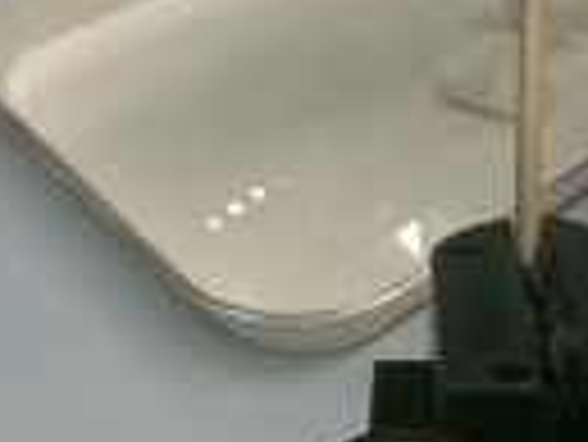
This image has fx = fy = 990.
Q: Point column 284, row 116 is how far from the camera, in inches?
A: It's about 9.9in away.
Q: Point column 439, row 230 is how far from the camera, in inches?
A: It's about 8.6in away.
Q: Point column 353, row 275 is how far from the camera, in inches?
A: It's about 8.3in away.
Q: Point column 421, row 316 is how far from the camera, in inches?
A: It's about 8.0in away.
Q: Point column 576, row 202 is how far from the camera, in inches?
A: It's about 8.8in away.
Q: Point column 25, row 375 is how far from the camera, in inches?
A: It's about 8.0in away.
